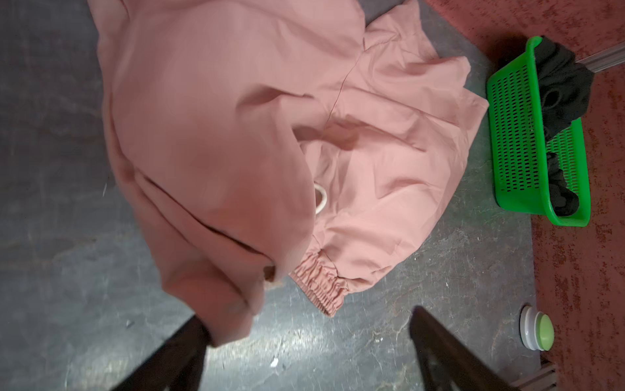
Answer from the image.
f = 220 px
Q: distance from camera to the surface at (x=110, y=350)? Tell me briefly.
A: Estimated at 17.8 cm.
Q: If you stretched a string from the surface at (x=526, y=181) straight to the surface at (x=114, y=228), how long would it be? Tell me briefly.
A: The distance is about 65.8 cm.
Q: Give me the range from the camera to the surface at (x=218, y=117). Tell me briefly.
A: Roughly 19.0 cm.
